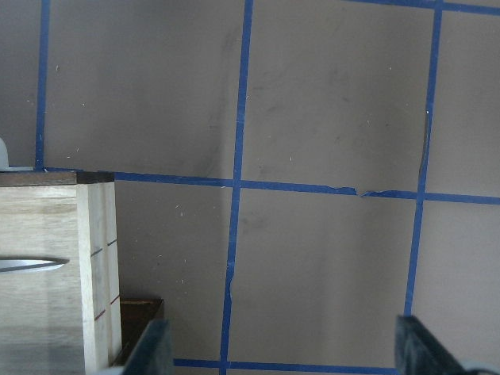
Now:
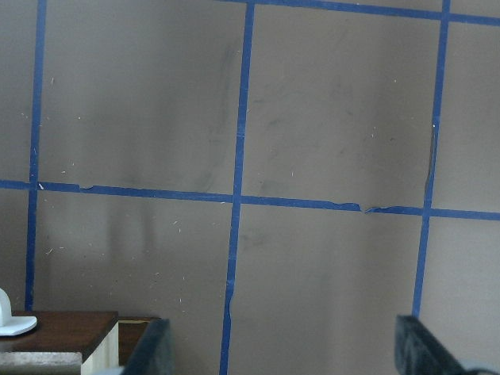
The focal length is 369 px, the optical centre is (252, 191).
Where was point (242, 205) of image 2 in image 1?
[242, 190]
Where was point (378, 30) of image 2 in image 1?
[373, 19]
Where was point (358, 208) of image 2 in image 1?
[354, 192]
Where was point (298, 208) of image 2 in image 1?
[296, 193]
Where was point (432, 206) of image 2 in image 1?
[426, 190]
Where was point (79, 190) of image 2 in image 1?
hidden
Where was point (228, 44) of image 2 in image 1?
[228, 33]
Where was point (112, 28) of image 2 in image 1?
[115, 17]
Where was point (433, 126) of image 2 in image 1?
[427, 112]
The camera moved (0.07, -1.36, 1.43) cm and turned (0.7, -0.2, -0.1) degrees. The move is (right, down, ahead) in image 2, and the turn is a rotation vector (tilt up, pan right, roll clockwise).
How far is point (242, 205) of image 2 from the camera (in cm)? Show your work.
In image 1: (242, 190)
Lens distortion: small
Corrected for the turn = (242, 190) rotated by (-0.7, 0.2, 0.1) degrees = (243, 194)
Shift in y = 194 - 205 = -11 px
Pixels from centre = 194 - 191 = 3 px
Depth = (focal length * move down - pixels from centre * move ahead) / shift = (369 * (-1.36) - 3 * 1.43) / (-11) = (-501.84 - 4.29) / (-11) = -506.13 / (-11) = 46.0 cm
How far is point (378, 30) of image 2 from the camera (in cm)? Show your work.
In image 1: (373, 19)
Lens distortion: small
Corrected for the turn = (373, 19) rotated by (-0.7, 0.2, 0.1) degrees = (374, 24)
Shift in y = 24 - 30 = -6 px, too small to triangulate
Depth by eye ≈ 44.2 cm
